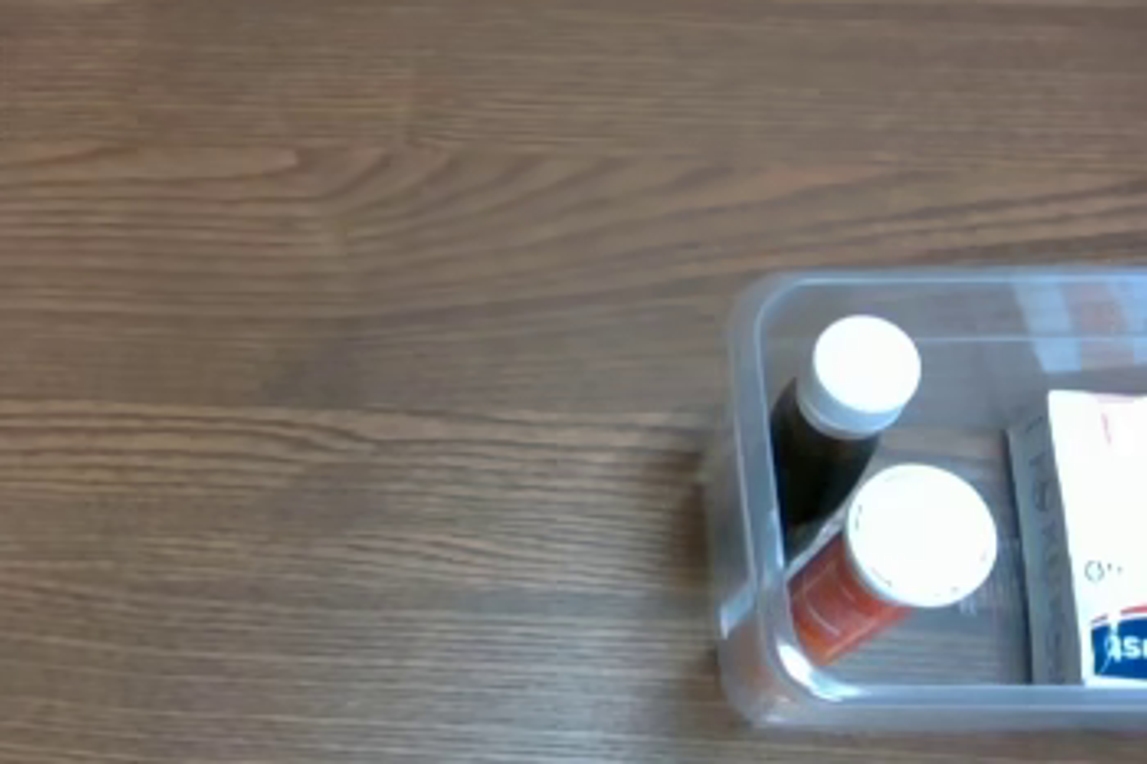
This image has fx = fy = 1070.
Query: What's the bottle @ (x=906, y=559)'s width? Use a full sentence.
Result: The real-world width of the bottle @ (x=906, y=559) is close to 2.9 cm.
Query: How far is the bottle @ (x=906, y=559) from me, looking through this camera? Use a full sentence.
Result: From the lens, the bottle @ (x=906, y=559) is about 24.7 cm away.
